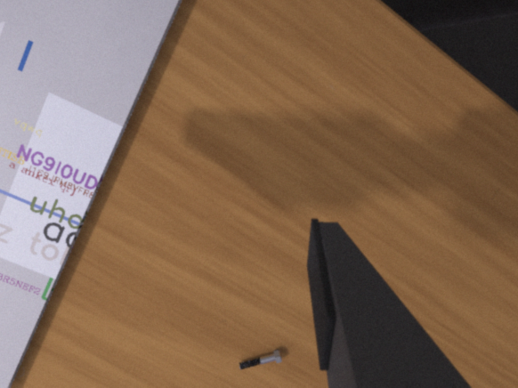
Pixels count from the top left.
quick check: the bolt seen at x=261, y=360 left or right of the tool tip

The bolt seen at x=261, y=360? right.

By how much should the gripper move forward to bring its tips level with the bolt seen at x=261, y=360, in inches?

Roughly 2.8 in.

